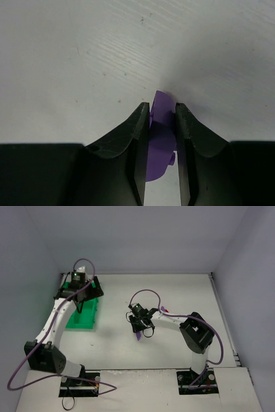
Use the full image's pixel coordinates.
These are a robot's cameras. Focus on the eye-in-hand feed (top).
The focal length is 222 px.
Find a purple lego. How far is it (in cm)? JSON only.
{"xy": [162, 136], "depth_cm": 13.5}
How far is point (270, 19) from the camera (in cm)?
13.5
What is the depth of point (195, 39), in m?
0.149
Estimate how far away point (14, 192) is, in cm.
2.9
